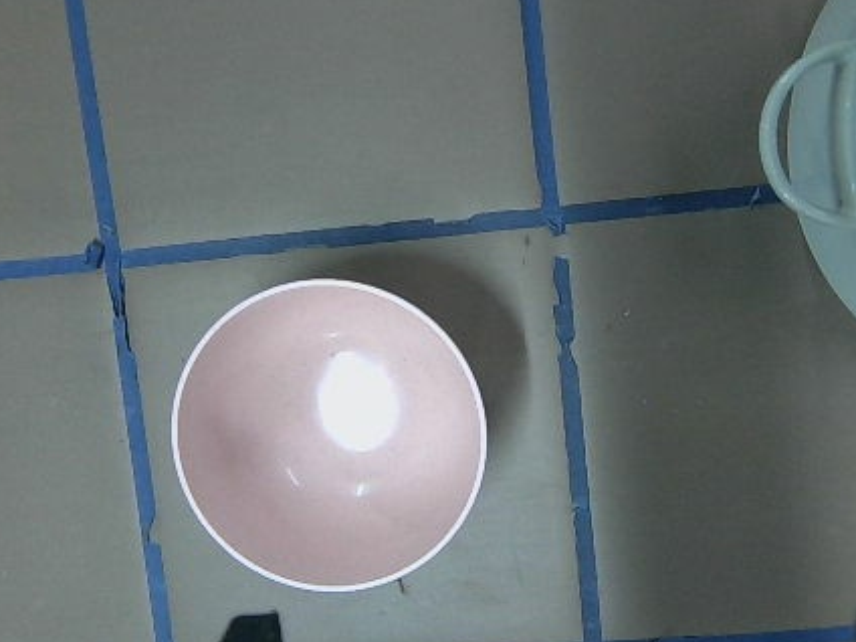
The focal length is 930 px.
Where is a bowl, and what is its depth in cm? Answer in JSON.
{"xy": [330, 412], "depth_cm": 50.1}
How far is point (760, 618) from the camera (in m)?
0.501
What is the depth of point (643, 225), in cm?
48.5
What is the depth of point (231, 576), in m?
0.520
